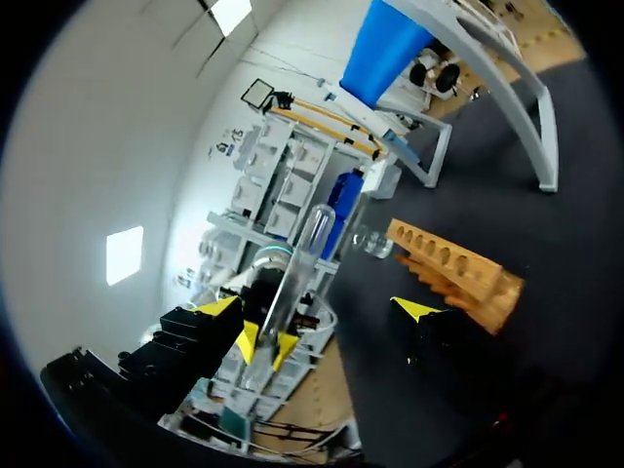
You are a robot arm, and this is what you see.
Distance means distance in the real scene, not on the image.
> Find the distance between the spot at pixel column 257, row 201 and the spot at pixel column 334, row 97. Reply in plain English.
The distance is about 1.67m.
> quick check: the spot at pixel column 175, row 218 or the spot at pixel column 286, row 216 closer to cam? Reply in plain English.
The spot at pixel column 286, row 216, I think.
> Which is nearer in depth, the spot at pixel column 352, row 268 or the spot at pixel column 334, row 97? Reply in plain English.
The spot at pixel column 334, row 97, it seems.
> Distance of the spot at pixel column 241, row 109 from the lens? Reply in plain English.
Roughly 2.18m from the viewpoint.
> Is the spot at pixel column 298, row 402 less than 0.93m out from the lens? Reply YES or NO.
NO
> Please tell me the depth of the spot at pixel column 257, row 201 as seen from the camera. Reply in plain English.
The spot at pixel column 257, row 201 sits about 1.86m away.
